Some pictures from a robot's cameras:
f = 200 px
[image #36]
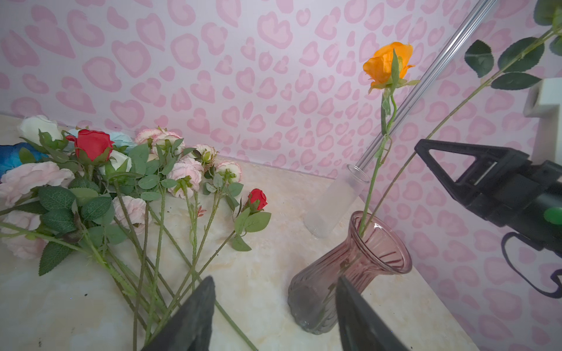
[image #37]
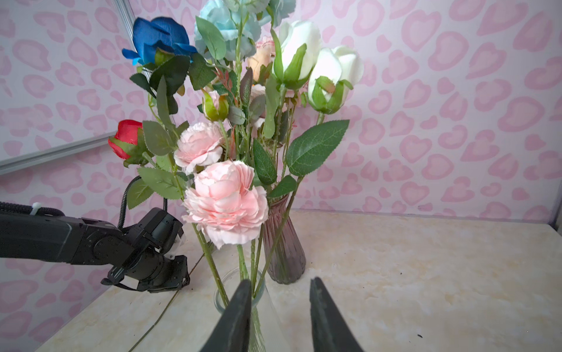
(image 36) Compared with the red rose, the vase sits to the right in the photo.
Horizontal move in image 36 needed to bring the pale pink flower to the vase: right.
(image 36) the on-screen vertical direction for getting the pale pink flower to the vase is down
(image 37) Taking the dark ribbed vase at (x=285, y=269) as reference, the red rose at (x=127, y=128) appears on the left side in the photo.
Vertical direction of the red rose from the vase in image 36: up
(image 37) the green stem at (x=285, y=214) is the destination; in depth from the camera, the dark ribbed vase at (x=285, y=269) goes closer
